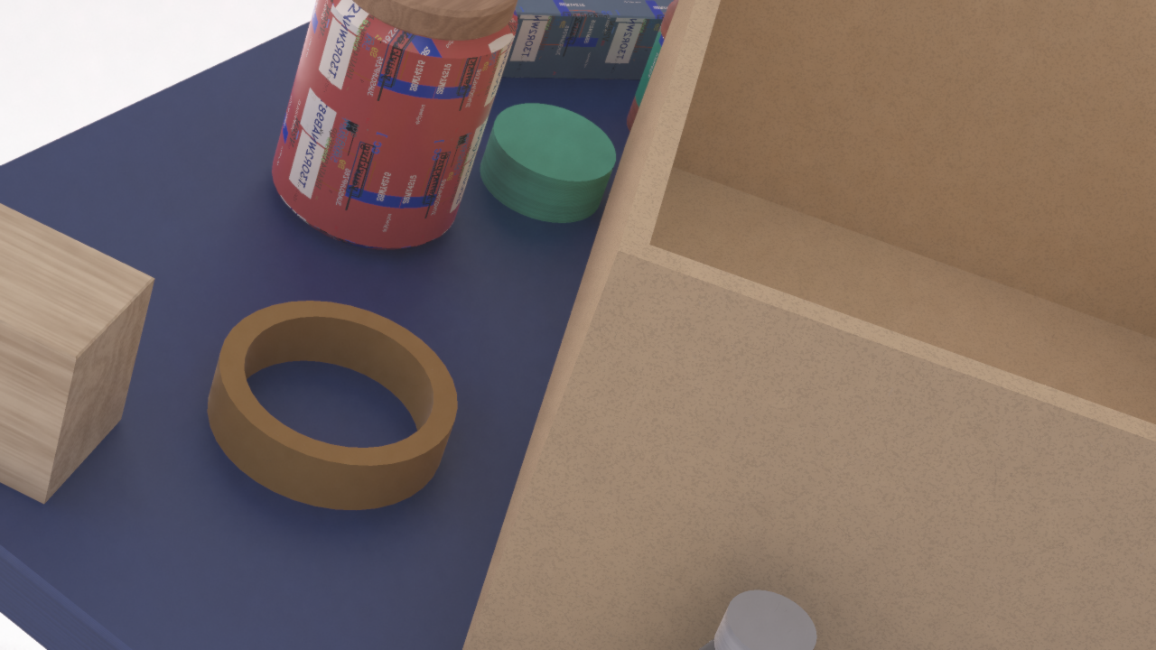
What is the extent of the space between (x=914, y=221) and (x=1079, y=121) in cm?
9.5

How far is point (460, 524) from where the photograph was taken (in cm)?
98.7

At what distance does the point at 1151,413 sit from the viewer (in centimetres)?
117.3

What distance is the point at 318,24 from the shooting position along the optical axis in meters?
1.058

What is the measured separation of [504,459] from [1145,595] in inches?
11.83

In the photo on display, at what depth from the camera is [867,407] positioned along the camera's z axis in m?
0.790

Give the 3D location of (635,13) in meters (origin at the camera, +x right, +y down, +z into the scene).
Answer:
(0.028, -0.153, 1.245)

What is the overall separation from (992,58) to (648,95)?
0.166 meters

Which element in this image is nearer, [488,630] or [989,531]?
[989,531]

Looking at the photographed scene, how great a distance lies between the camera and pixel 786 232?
3.941ft

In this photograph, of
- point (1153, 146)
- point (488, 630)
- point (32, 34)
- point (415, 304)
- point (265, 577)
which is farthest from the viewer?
point (32, 34)

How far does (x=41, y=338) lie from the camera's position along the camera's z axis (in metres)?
0.890

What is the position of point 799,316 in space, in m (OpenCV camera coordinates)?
(0.068, -0.003, 0.774)

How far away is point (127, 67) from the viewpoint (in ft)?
8.670

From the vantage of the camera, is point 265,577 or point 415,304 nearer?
point 265,577

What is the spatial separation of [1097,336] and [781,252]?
15.9 cm

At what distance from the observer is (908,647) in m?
0.844
